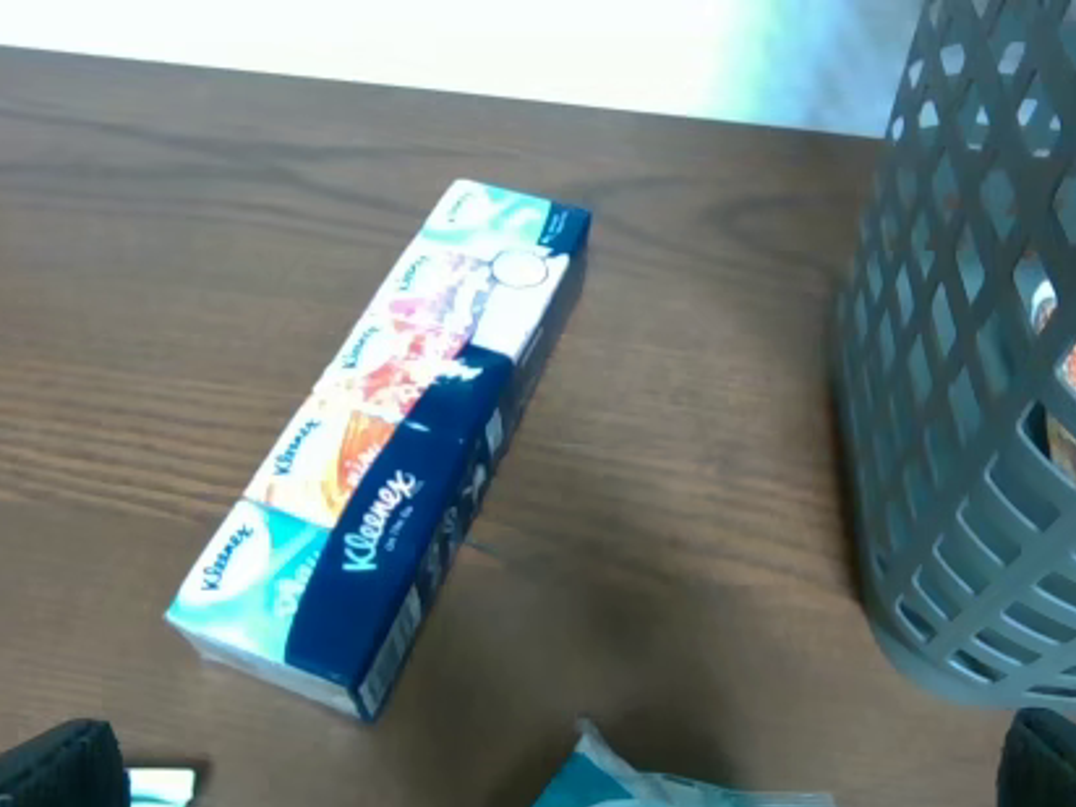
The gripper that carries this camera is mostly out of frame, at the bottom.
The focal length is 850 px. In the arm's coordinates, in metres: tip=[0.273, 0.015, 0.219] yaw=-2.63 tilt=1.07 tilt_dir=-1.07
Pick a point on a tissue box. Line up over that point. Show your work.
Tissue box: at (301, 601)
Where the gripper would land: below the image
Offset right in the image ≈ -0.071 m
Offset up in the image ≈ 0.108 m
Image right, in the arm's axes = (cos(yaw), sin(yaw)) = (cos(-2.63), sin(-2.63)) = (-0.872, -0.490)
Image up, in the arm's axes = (-sin(yaw), cos(yaw)) = (0.490, -0.872)
Move = offset right * image right + offset up * image up = -0.071 * (-0.872, -0.490) + 0.108 * (0.490, -0.872) = (0.115, -0.059) m
Target = tip + move = (0.273, 0.015) + (0.115, -0.059) = (0.388, -0.044) m
Distance to move = sqrt(0.115^2 + (-0.059)^2) = 0.129 m
Lined up to begin with (within 0.02 m)? 0.129 >= 0.02, so no
